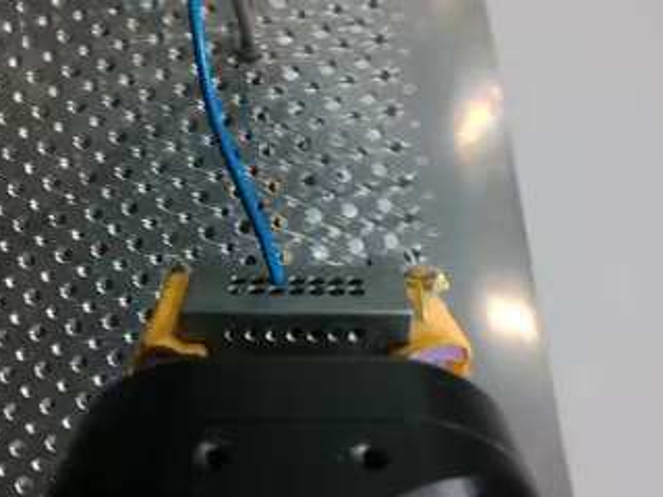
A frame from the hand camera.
The direct distance between the spot at [303, 185] and the perforated table located at [355, 156] works out to 34 mm.
Judging by eye, the spot at [494, 185] is 363 mm from the camera.
The distance from the camera to the perforated table located at [355, 156] is 355 mm.
Judging by eye, the spot at [303, 185] is 352 mm from the camera.
A straight line from the spot at [556, 235] to the spot at [494, 185] would be 47 mm long.
Seen from the camera, the spot at [661, 129] lies at a depth of 374 mm.
The distance between the lens and the spot at [272, 50] is 361 mm.
The camera sees the spot at [556, 235] at a depth of 368 mm.
